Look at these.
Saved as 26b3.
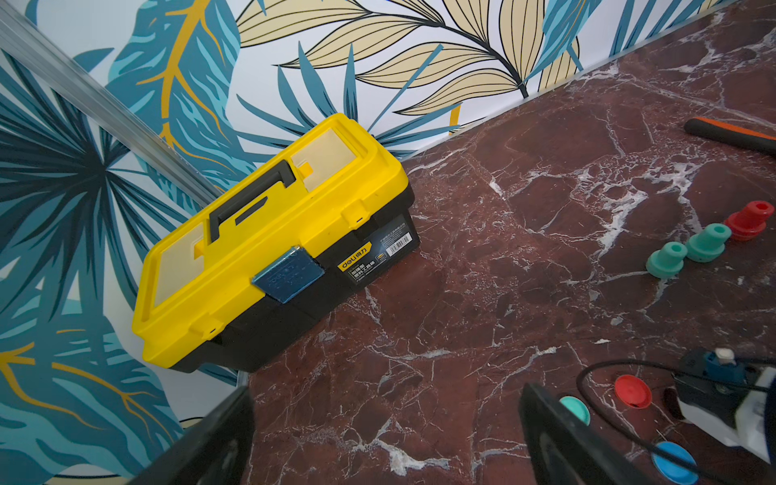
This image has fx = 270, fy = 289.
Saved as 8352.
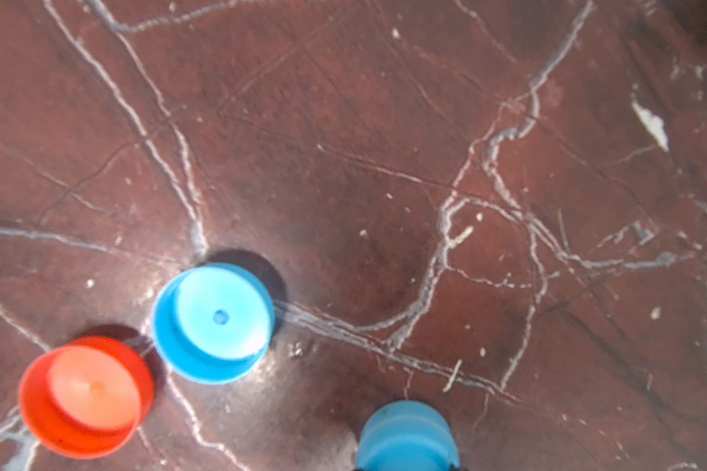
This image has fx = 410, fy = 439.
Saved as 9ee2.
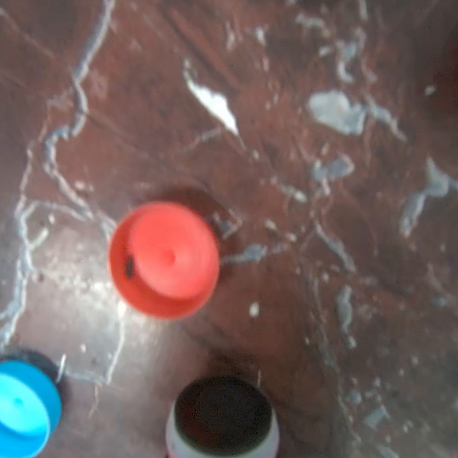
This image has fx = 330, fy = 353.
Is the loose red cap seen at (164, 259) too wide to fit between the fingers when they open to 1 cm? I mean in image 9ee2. yes
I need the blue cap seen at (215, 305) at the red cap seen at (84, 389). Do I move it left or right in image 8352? left
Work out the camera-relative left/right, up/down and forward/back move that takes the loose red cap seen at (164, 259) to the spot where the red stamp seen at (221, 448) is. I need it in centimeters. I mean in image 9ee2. right 1.4, then down 3.7, then back 1.4
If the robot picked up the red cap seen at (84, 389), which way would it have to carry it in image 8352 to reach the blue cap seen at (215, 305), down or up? up
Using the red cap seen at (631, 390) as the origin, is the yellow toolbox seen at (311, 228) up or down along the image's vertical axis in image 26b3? up
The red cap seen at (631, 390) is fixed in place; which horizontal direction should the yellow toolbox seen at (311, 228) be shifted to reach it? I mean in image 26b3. right
